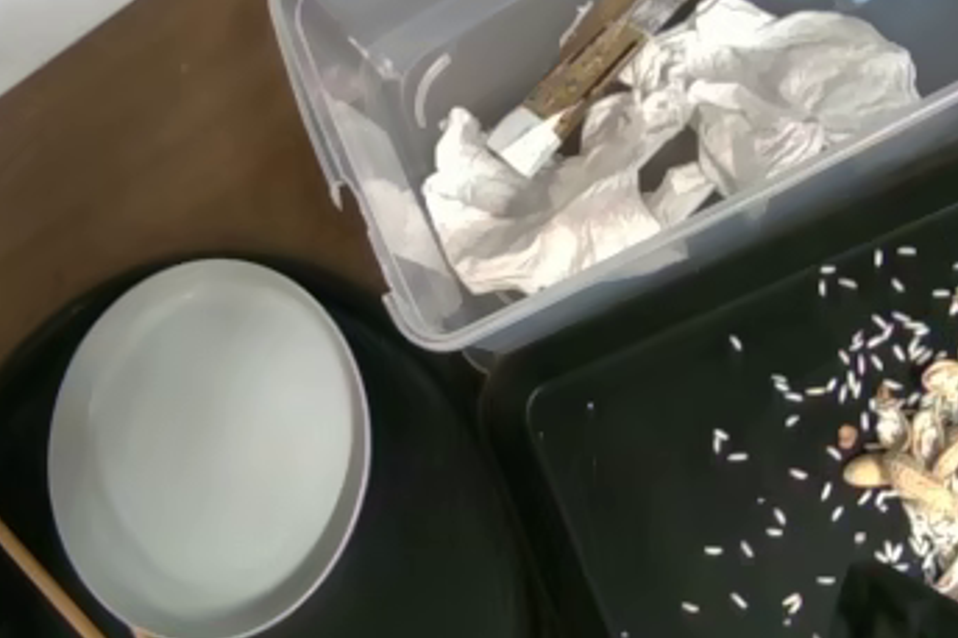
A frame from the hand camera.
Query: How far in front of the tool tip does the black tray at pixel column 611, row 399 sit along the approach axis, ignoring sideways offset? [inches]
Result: 10.3
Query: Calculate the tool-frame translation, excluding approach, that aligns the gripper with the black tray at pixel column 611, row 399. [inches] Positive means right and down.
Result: 3.6, 5.5
